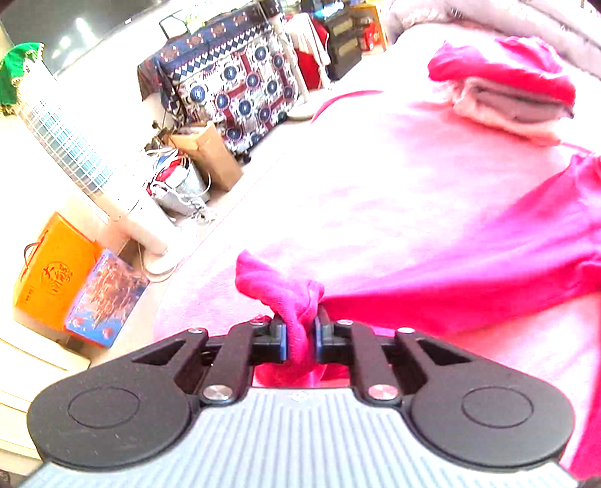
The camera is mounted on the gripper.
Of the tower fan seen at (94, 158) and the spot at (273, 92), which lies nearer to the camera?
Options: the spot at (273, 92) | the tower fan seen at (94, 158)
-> the tower fan seen at (94, 158)
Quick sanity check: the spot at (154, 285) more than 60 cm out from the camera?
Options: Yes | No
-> Yes
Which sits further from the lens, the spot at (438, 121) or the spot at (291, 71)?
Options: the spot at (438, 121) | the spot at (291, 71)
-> the spot at (291, 71)
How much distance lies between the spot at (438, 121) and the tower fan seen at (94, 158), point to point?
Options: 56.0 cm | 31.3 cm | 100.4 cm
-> 100.4 cm
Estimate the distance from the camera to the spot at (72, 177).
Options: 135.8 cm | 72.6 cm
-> 72.6 cm
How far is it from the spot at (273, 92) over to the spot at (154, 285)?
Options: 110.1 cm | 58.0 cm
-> 110.1 cm
